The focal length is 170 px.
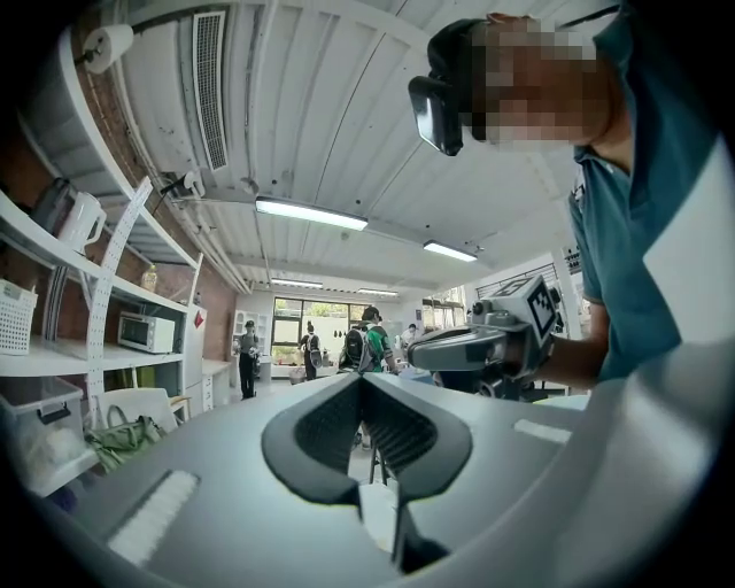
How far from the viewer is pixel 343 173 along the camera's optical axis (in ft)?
5.38

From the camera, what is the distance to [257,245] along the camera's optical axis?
2.90 metres

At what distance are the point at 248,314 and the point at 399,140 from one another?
4976 mm

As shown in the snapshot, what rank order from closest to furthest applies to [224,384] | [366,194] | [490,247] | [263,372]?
[366,194] < [224,384] < [490,247] < [263,372]

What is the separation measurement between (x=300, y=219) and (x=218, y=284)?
8.372 feet

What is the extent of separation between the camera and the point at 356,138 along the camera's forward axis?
1258mm

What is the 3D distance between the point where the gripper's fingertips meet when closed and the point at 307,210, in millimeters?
1825

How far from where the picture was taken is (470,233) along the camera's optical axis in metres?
2.68

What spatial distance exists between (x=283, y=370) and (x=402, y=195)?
5.22 meters

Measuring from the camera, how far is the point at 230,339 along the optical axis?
3736 millimetres

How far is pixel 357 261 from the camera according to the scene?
3.73 meters

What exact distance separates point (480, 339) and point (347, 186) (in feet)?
6.85

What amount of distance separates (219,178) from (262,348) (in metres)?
4.30

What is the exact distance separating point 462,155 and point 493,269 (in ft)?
10.55

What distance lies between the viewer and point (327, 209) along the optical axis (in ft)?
5.51

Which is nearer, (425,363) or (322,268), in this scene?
(425,363)

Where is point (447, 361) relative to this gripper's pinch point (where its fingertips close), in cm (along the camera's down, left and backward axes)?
(1.7, -7.5, -4.3)

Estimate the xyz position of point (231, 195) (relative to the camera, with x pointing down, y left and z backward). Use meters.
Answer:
(-1.107, 1.544, -1.592)

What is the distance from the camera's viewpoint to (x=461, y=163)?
1.45m

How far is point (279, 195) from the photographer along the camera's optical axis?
1855 millimetres

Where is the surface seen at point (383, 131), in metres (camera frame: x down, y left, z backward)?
(-1.392, -0.174, -1.199)

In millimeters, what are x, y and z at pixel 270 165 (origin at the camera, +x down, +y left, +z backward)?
(-1283, 957, -1436)

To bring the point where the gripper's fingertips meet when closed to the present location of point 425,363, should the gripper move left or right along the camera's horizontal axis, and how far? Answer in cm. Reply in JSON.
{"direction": "right", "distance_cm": 5.4}

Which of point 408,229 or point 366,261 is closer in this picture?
point 408,229

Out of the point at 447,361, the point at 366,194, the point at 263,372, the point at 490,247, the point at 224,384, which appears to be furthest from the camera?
the point at 263,372

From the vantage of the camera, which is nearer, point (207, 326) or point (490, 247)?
point (207, 326)

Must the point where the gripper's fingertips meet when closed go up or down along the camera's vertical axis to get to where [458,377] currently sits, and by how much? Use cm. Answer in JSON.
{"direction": "down", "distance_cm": 4.9}
